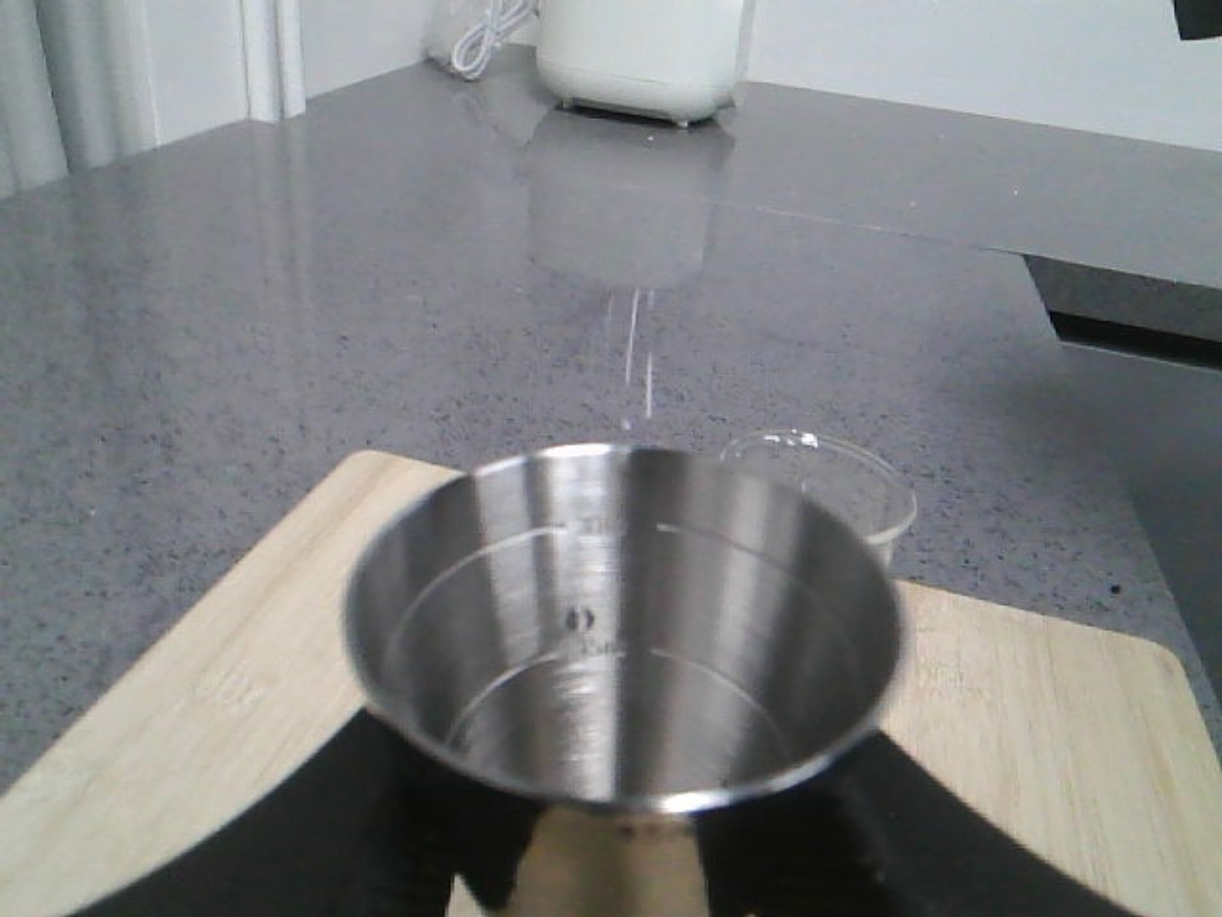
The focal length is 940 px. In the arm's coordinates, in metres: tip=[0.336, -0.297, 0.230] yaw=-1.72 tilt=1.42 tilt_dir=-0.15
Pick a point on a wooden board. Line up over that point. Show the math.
Wooden board: pixel (1062, 726)
Spot straight below the gripper: (608, 688)
Offset right in the picture ≈ 0.132 m
Offset up in the picture ≈ 0.101 m (measured parallel to the ground, though from here the point appears below the landing spot)
Picture right, in the arm's axes = (cos(yaw), sin(yaw)) = (cos(-1.72), sin(-1.72)) = (-0.149, -0.989)
Picture up, in the arm's axes = (-sin(yaw), cos(yaw)) = (0.989, -0.149)
Move = offset right × picture right + offset up × picture up = 0.132 × (-0.149, -0.989) + 0.101 × (0.989, -0.149) = (0.080, -0.146) m
Target = tip + move = (0.336, -0.297) + (0.080, -0.146) = (0.416, -0.443) m
Length of the move = √(0.080² + (-0.146)²) = 0.166 m
Lined up to begin with (within 0.02 m)? 0.166 ≥ 0.02, so no
